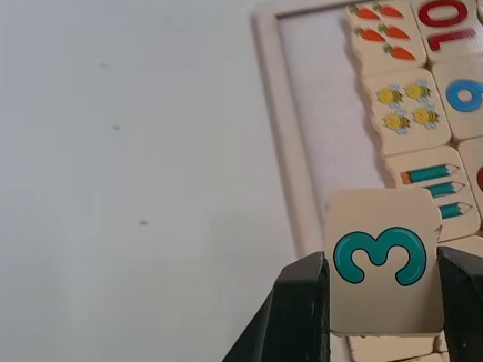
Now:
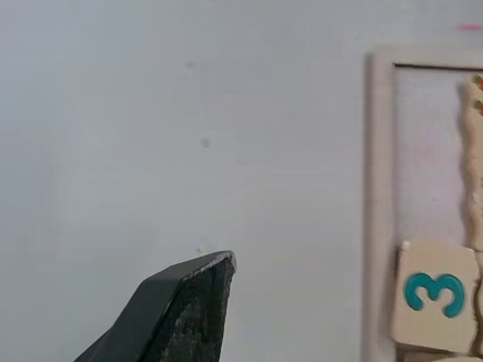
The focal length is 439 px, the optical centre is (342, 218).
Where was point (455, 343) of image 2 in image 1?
hidden
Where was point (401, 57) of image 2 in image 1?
[281, 8]
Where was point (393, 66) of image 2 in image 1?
[276, 17]
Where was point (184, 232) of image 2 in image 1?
[114, 209]
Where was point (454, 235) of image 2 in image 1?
[365, 153]
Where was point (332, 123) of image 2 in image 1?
[231, 81]
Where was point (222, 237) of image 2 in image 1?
[150, 204]
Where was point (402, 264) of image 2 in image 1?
[320, 186]
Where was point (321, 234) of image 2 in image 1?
[241, 180]
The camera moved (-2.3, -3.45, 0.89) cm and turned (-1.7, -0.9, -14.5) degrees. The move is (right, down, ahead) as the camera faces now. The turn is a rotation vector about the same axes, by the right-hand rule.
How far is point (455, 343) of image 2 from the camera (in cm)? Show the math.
In image 1: hidden, so can't triangulate
Depth by eye ≈ 14.8 cm
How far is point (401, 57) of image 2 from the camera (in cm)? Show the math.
In image 1: (281, 8)
Lens distortion: small
Corrected for the turn = (281, 8) rotated by (1.7, 0.9, 14.5) degrees = (344, -16)
Parallax in y = -16 - 57 = -73 px
Pixels from centre = -16 - 218 = -234 px
Depth = (focal length · move down - pixels from centre · move ahead) / parallax = (439 · (-3.45) - (-234) · 0.89) / (-73) = (-1514.55 - (-208.26)) / (-73) = -1306.29 / (-73) = 17.9 cm
